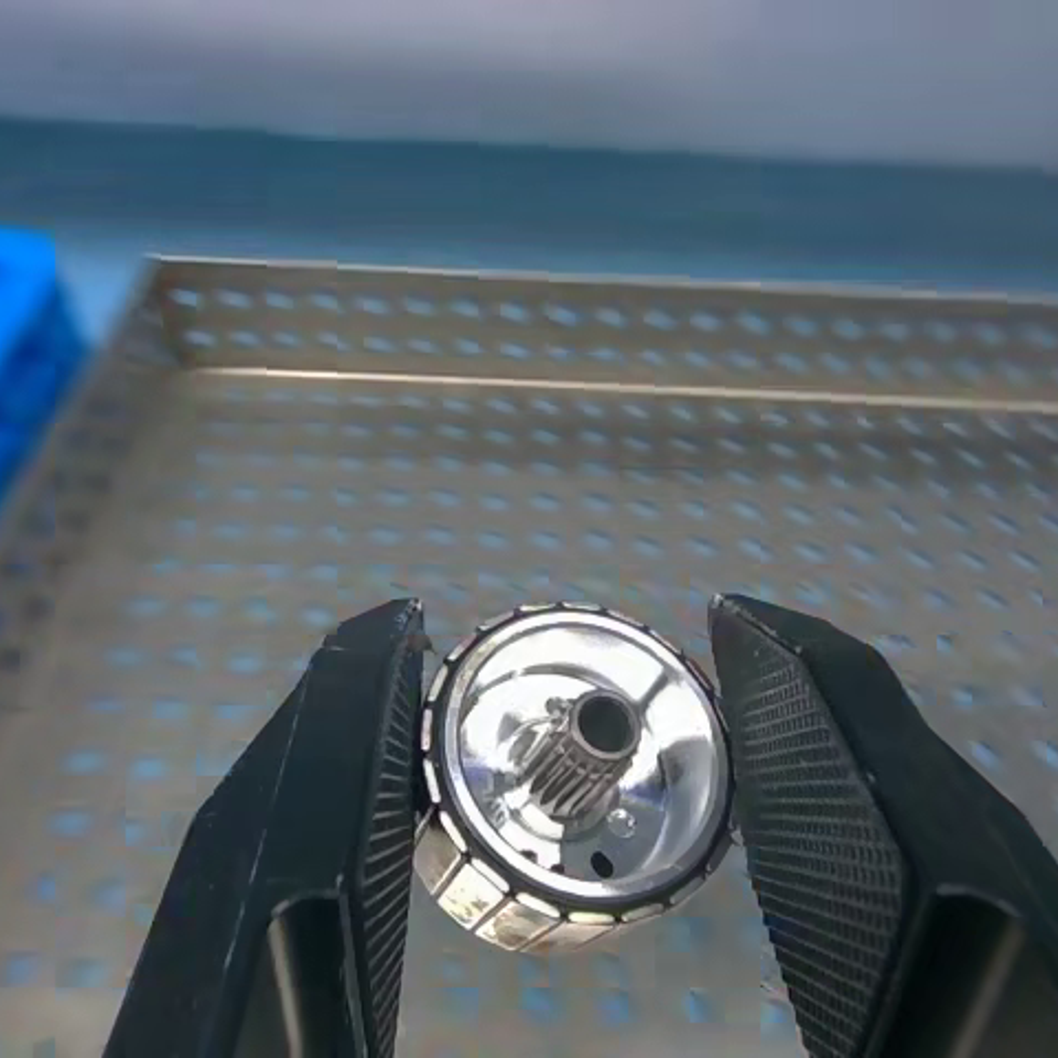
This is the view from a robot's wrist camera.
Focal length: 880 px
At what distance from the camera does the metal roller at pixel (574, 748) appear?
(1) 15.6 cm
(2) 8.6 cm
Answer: (2) 8.6 cm
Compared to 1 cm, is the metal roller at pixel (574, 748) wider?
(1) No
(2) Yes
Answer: (2) Yes
